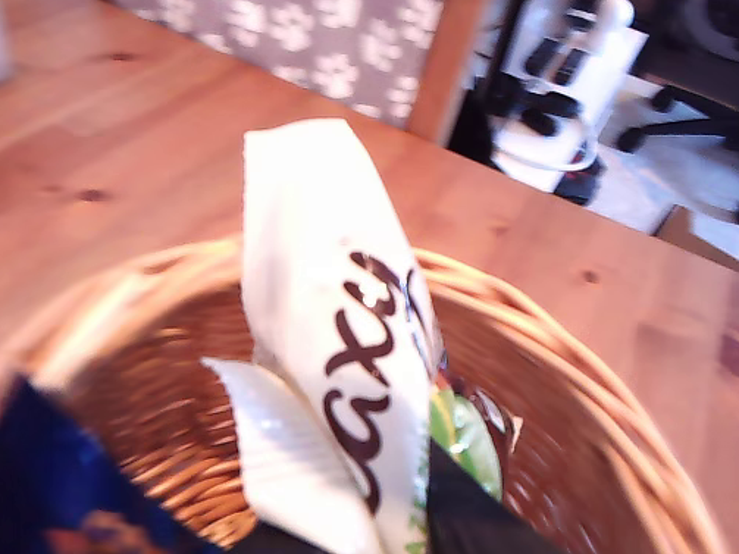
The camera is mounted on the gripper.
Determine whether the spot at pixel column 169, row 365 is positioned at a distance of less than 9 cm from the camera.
nope
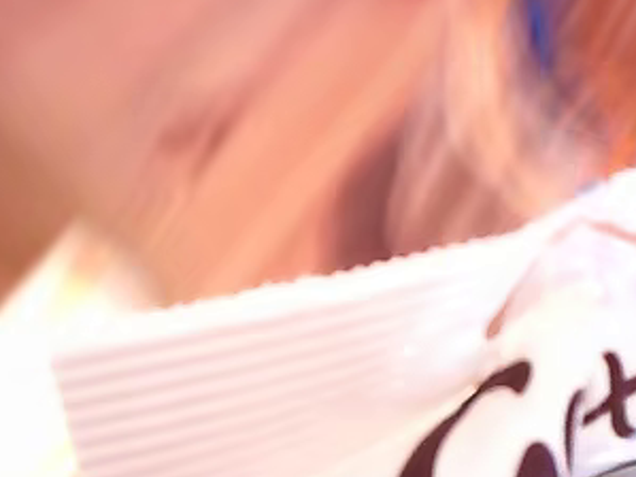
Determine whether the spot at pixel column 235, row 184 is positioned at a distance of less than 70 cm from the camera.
yep
